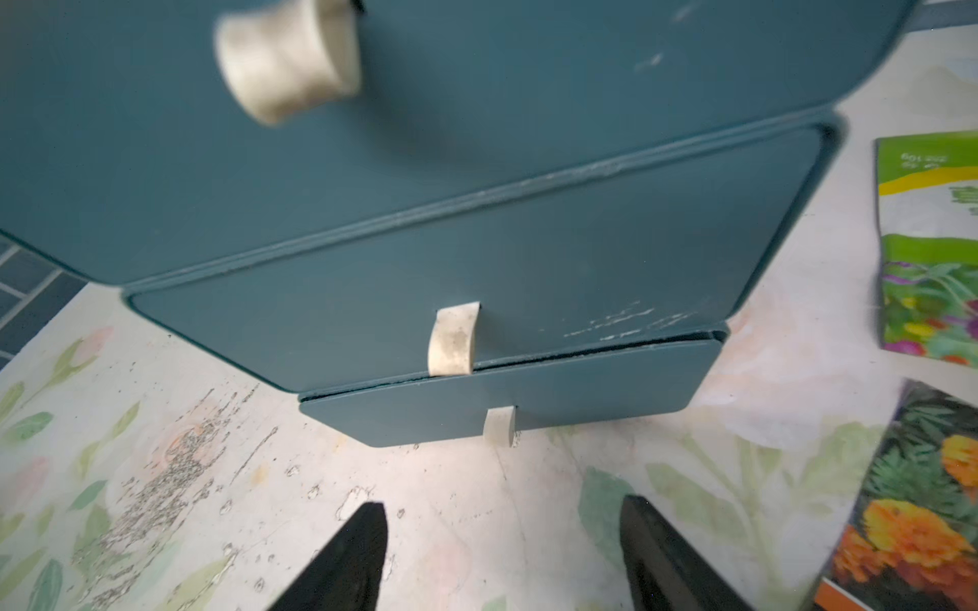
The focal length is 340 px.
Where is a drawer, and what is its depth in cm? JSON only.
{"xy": [582, 403], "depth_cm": 16.9}
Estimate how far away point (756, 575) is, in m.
0.148
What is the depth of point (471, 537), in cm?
18.0
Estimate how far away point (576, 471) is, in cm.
18.5
